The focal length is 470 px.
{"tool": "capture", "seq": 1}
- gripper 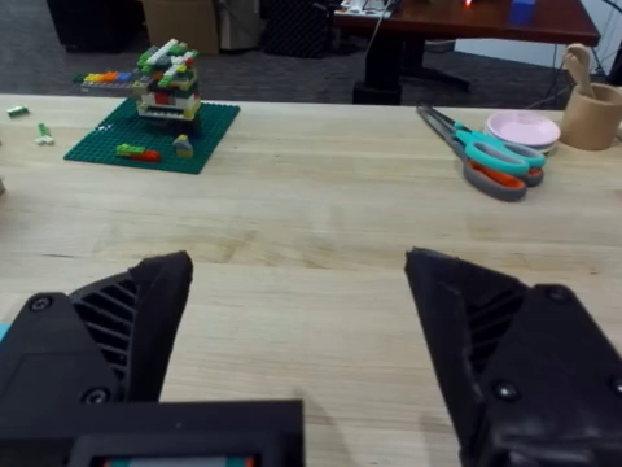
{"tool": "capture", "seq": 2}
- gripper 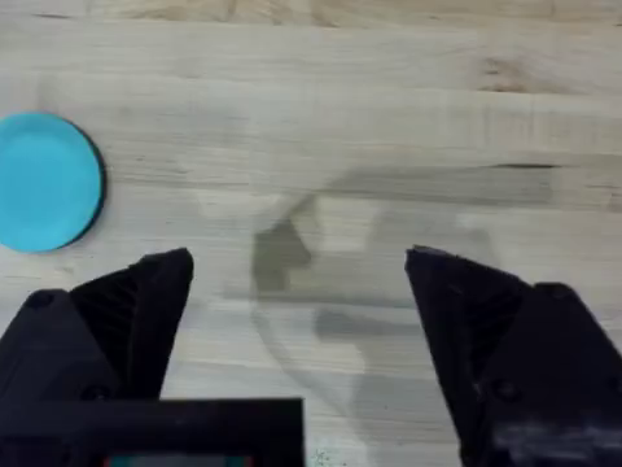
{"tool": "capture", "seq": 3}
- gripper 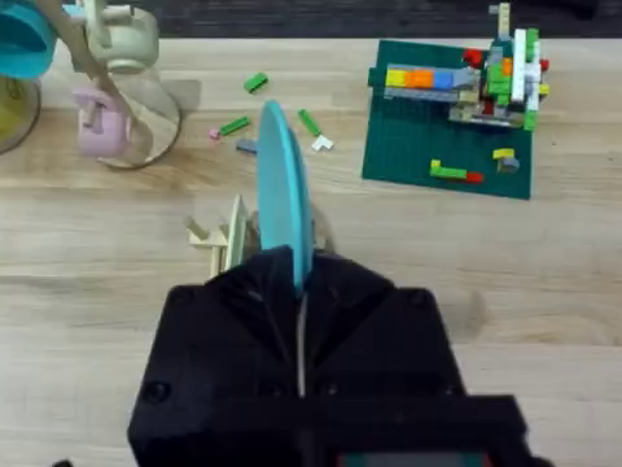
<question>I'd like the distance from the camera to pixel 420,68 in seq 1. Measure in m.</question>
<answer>2.748 m</answer>
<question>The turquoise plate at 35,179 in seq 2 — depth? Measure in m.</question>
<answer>0.386 m</answer>
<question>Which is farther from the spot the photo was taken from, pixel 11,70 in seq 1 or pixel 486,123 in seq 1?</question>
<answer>pixel 11,70 in seq 1</answer>
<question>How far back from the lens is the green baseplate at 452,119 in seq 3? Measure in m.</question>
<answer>0.443 m</answer>
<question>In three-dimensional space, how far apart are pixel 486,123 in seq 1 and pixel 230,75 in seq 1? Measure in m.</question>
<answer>2.550 m</answer>
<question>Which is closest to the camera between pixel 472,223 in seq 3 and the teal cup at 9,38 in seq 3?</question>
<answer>the teal cup at 9,38 in seq 3</answer>
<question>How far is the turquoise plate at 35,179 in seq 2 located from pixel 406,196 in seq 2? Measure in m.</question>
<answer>0.306 m</answer>
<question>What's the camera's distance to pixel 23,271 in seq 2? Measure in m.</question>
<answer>0.395 m</answer>
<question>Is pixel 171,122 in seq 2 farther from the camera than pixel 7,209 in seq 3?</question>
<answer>no</answer>
